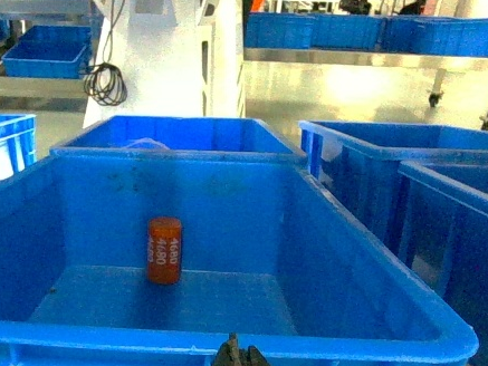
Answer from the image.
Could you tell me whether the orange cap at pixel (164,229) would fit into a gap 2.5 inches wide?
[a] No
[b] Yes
[b] Yes
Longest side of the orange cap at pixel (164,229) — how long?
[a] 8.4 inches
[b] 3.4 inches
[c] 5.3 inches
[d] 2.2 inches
[b] 3.4 inches
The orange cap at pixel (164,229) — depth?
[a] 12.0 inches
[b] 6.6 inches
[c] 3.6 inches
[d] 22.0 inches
[d] 22.0 inches
